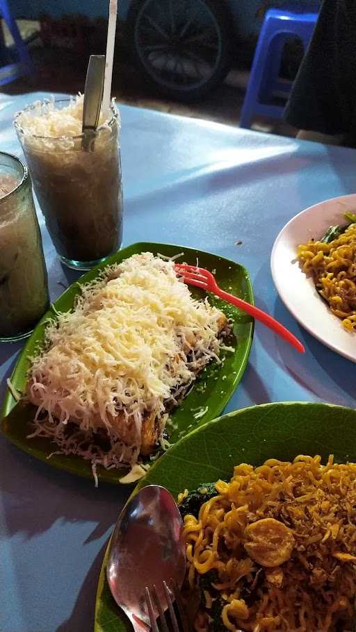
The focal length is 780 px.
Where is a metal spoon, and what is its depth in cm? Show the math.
Pixel: (145, 550)
Edges: (130, 619), (159, 486)
Span in pixels = sqrt((159 - 130)^2 + (619 - 486)^2) = 136 px
Real span ≈ 7.1 cm
Depth = focal length * real span / span in pixels = 780 * 7.1 / 136 = 40.7 cm
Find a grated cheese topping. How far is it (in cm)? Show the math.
Pixel: (122, 357)
Edges: (55, 440), (180, 280)
Span in pixels = sqrt((180 - 55)^2 + (440 - 280)^2) = 203 px
Real span ≈ 12.3 cm
Depth = focal length * real span / span in pixels = 780 * 12.3 / 203 = 47.3 cm
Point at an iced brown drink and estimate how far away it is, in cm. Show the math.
Pixel: (75, 178)
Edges: (53, 101), (97, 262)
Span in pixels = sqrt((97 - 53)^2 + (262 - 101)^2) = 167 px
Real span ≈ 11.5 cm
Depth = focal length * real span / span in pixels = 780 * 11.5 / 167 = 53.7 cm
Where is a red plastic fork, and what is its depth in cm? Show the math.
Pixel: (256, 313)
Edges: (176, 263), (304, 348)
Span in pixels = sqrt((304 - 176)^2 + (348 - 263)^2) = 154 px
Real span ≈ 10.4 cm
Depth = focal length * real span / span in pixels = 780 * 10.4 / 154 = 52.7 cm
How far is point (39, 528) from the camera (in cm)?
43.2
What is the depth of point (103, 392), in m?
0.448
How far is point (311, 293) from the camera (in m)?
0.531
